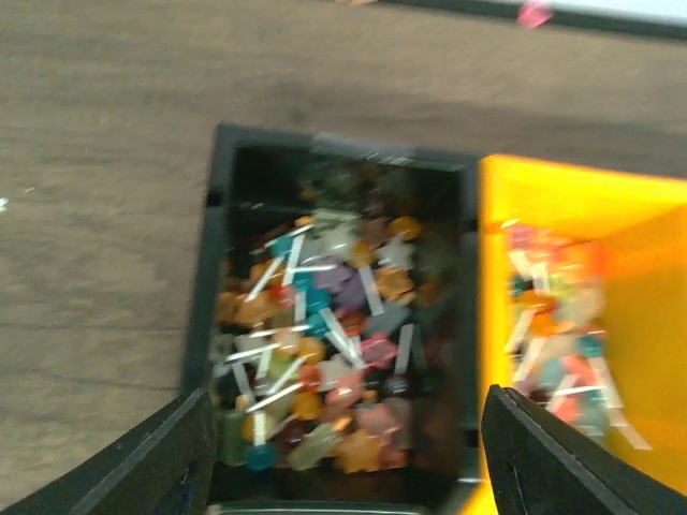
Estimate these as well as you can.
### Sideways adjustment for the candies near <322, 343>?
0.6 inches to the left

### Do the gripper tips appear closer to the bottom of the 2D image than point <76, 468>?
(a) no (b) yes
a

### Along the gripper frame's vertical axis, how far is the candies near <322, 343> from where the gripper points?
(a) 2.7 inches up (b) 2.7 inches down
b

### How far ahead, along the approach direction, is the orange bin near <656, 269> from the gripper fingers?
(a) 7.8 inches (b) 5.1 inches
b

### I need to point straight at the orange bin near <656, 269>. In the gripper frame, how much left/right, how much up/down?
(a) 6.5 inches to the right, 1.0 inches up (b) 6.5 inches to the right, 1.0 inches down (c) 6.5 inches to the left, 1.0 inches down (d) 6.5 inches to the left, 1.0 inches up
b

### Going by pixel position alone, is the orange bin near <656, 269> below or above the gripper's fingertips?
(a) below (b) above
b

